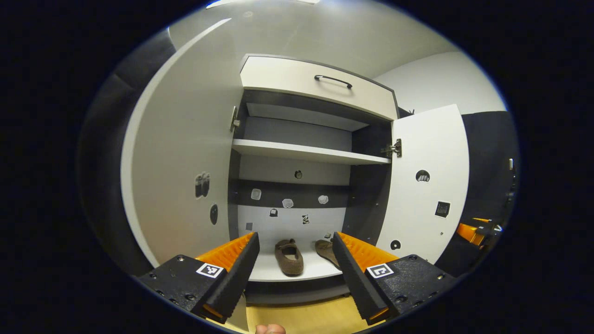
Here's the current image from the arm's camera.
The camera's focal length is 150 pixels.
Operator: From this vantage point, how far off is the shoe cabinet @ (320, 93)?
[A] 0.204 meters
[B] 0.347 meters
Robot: B
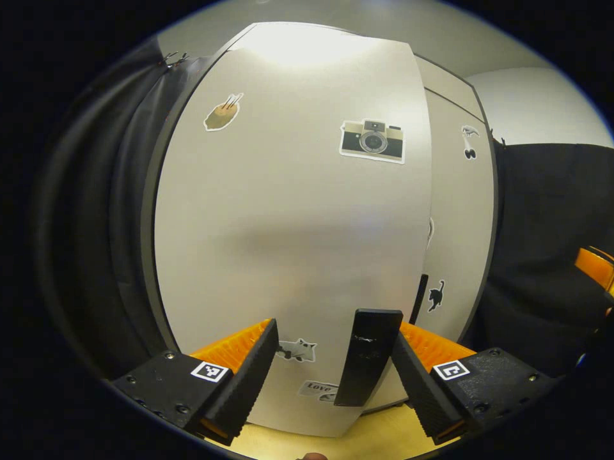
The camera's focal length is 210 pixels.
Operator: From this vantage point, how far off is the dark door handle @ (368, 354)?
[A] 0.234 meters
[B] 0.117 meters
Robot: B
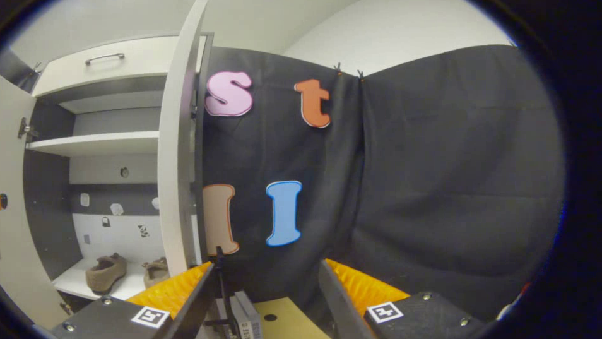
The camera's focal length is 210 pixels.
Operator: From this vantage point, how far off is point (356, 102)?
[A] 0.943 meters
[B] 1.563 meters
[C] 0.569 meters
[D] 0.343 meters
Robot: A
